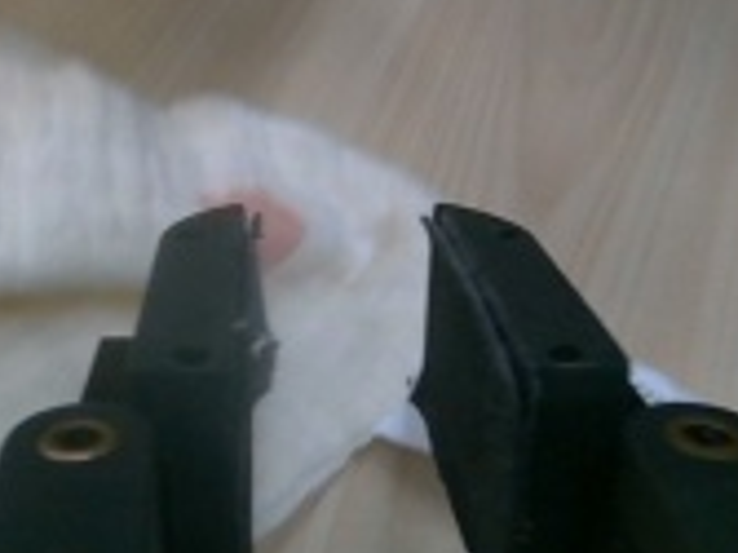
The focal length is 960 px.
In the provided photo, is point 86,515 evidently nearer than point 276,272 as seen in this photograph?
Yes

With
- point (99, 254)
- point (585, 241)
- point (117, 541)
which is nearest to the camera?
point (117, 541)

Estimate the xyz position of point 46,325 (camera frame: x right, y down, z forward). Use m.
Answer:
(-0.040, 0.006, 0.116)

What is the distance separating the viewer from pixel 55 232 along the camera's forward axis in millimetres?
112

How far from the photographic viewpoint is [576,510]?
8.1 centimetres

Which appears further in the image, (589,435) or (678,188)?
(678,188)

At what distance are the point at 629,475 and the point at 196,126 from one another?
0.10 meters

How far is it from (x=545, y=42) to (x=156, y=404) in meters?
0.16

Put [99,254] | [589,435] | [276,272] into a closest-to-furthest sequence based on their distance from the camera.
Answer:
[589,435]
[99,254]
[276,272]

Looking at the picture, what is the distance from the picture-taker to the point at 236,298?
0.285 feet

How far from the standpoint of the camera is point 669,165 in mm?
210

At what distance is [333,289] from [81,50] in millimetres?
65

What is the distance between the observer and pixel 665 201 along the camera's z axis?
204mm

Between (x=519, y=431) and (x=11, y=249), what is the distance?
0.205ft

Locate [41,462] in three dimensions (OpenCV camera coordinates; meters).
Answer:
(-0.023, 0.013, 0.065)

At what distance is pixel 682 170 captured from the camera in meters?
0.21

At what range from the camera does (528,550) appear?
8.2 centimetres

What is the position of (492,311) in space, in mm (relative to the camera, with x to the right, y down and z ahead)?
(11, 3, 87)

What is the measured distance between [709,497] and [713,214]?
14.8 centimetres

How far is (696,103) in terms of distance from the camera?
0.22m

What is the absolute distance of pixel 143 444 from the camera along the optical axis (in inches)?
2.66

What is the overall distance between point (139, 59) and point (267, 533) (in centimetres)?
8.9

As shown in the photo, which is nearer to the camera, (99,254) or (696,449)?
(696,449)
